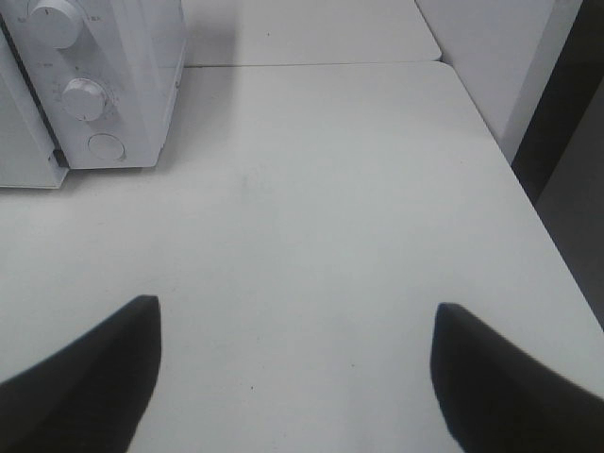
how far forward must the claw go to be level with the microwave seen at (x=113, y=85)
36.2 cm.

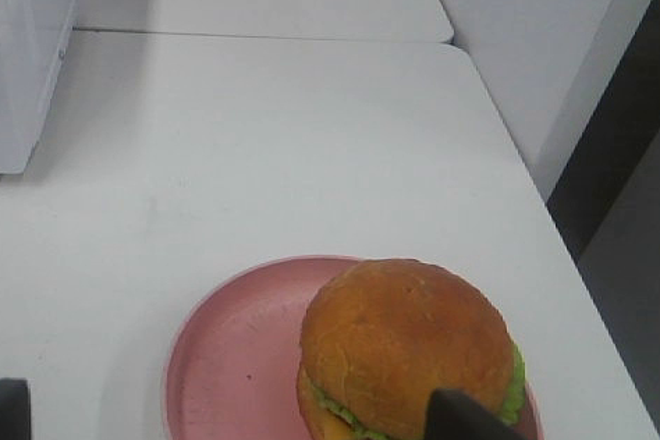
how far forward must the claw go to be level with the burger seen at (x=405, y=347)
16.2 cm.

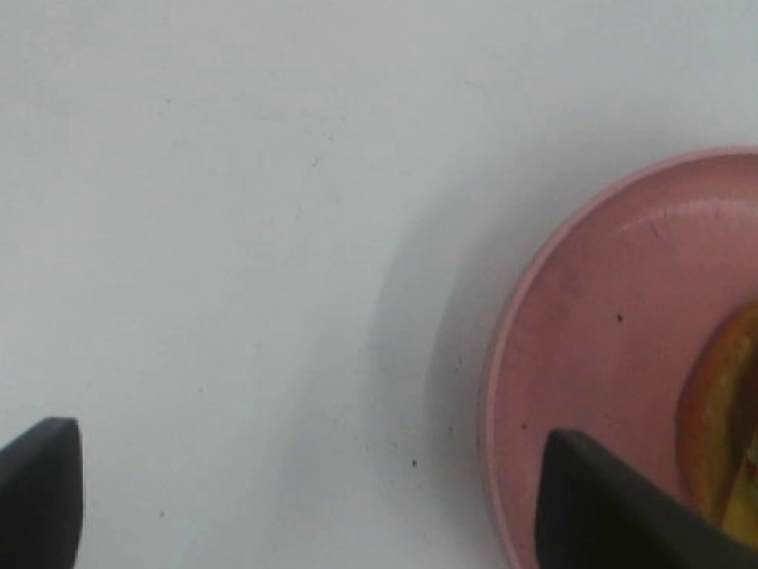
how far forward must the claw go to be level with the pink plate seen at (x=585, y=336)
15.1 cm.

